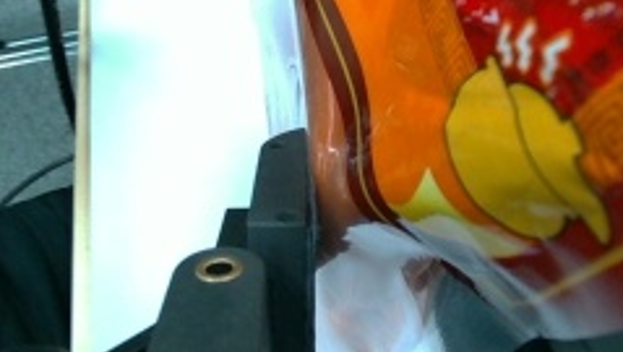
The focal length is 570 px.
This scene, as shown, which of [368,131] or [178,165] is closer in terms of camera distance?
[368,131]

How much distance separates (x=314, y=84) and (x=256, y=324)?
35 millimetres

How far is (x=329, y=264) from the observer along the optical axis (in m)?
0.09

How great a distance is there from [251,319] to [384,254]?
1.9 cm

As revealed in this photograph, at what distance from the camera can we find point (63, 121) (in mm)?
1238

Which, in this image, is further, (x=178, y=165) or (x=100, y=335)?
(x=178, y=165)

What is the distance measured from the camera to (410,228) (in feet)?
0.21

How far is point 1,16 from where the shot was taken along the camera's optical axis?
142.3cm

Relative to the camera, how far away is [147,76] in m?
0.37

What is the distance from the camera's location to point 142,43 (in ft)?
1.26

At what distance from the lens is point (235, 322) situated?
0.210 ft

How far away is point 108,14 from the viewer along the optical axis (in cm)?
40.3

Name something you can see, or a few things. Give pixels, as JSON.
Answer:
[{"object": "film", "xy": [376, 306]}]

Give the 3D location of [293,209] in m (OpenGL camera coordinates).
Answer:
(-0.003, -0.005, -0.082)

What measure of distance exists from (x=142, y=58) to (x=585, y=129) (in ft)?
1.21

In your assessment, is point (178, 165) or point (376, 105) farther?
point (178, 165)

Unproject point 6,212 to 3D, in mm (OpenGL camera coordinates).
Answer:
(-226, -27, -423)

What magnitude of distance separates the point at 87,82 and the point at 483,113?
36.5 cm
